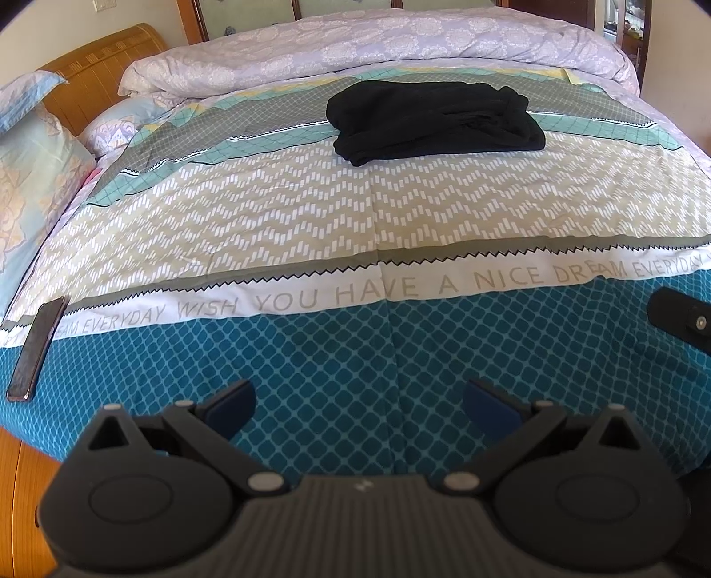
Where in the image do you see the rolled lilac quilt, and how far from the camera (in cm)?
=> (378, 45), 74 cm
